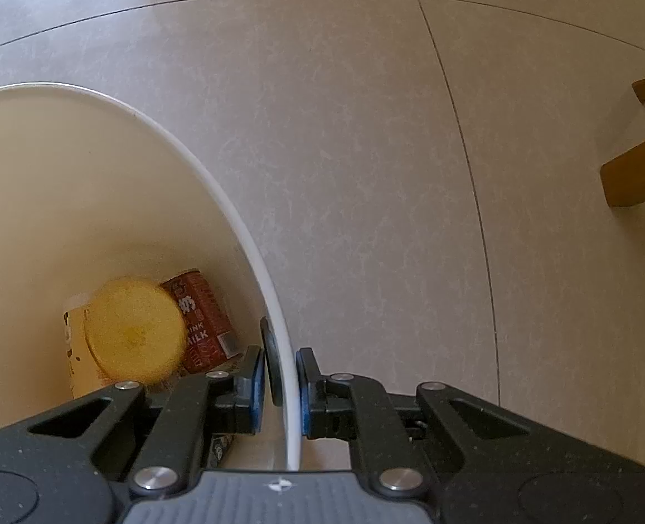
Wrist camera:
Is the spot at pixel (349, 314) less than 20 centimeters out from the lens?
No
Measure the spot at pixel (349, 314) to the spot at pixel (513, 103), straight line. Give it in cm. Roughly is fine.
37 centimeters
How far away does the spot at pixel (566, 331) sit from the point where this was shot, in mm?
456 millimeters
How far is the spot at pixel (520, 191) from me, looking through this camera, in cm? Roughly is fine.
48 centimeters
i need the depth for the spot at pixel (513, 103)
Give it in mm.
499 millimeters
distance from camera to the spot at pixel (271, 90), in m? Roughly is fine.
0.46 meters
